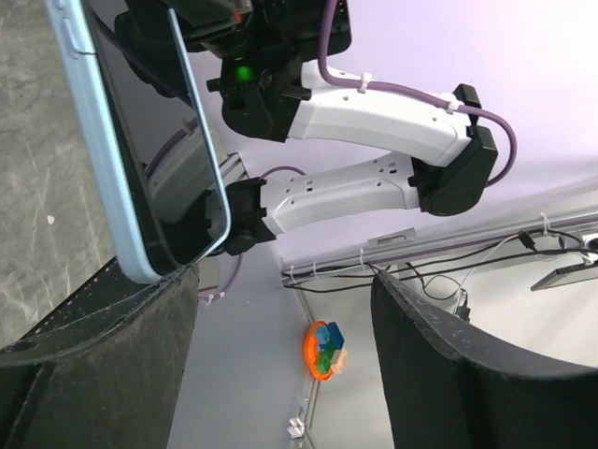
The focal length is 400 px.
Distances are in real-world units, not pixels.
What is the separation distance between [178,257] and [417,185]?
0.35 meters

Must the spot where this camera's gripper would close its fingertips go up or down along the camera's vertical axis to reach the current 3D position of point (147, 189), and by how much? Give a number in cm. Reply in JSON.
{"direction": "up", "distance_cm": 3.1}

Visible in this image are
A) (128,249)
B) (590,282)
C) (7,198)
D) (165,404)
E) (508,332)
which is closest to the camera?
(165,404)

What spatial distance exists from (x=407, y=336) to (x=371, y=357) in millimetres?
1173

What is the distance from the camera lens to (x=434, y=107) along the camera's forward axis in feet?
1.30

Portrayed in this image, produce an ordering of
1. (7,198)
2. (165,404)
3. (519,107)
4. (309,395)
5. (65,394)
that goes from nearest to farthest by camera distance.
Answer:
1. (65,394)
2. (165,404)
3. (7,198)
4. (519,107)
5. (309,395)

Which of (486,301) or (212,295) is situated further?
(486,301)

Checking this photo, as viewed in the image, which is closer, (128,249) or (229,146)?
(128,249)

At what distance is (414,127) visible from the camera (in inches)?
15.05

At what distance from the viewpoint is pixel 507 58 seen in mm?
694

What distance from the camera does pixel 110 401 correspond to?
0.265 ft

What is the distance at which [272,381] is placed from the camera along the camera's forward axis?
0.76 m

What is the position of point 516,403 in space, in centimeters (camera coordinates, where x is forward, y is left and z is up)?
(4.9, -2.7, -2.2)

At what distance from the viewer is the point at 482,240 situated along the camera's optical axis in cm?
78.4

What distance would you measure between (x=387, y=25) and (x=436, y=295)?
556mm

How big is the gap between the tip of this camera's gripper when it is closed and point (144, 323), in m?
0.06

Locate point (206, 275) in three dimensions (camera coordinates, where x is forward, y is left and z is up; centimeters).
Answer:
(62.7, 14.3, -7.9)

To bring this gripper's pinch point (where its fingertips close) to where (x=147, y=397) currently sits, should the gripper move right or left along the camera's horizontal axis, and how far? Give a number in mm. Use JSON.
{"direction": "left", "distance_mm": 32}

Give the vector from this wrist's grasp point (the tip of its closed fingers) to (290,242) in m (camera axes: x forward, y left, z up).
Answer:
(0.759, 0.014, -0.023)

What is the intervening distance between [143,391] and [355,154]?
719 millimetres

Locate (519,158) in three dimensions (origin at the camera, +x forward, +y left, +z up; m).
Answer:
(0.777, -0.429, 0.128)

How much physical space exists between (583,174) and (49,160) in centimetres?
89.6

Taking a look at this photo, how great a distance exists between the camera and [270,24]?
0.964 feet

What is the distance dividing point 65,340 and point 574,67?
0.86 m

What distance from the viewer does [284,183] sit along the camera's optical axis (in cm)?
52.1

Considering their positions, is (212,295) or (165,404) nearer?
(165,404)

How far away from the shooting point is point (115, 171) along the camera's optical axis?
0.13 meters
